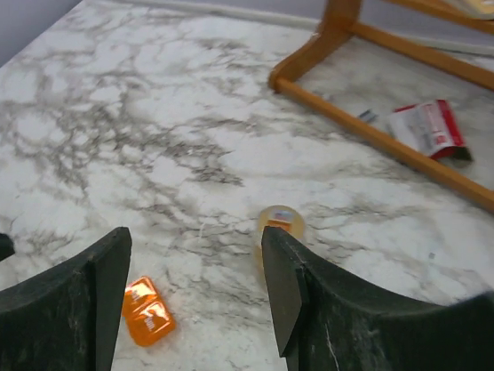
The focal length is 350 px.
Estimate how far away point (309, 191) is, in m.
0.40
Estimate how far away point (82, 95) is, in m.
0.57
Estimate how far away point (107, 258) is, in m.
0.11
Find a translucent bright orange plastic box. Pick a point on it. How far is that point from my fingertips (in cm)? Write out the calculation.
Where the fingertips would meet: pixel (196, 233), depth ≈ 14.9 cm
Translucent bright orange plastic box: pixel (150, 321), depth ≈ 32.4 cm
Forward = object depth - fingertip depth = 32.4 - 14.9 = 17.5 cm
Right of the fingertips ≈ -5.0 cm
Down from the fingertips ≈ 10.3 cm
Distance = √(forward² + right² + down²) = √(17.5² + (-5.0)² + 10.3²) = 20.9 cm
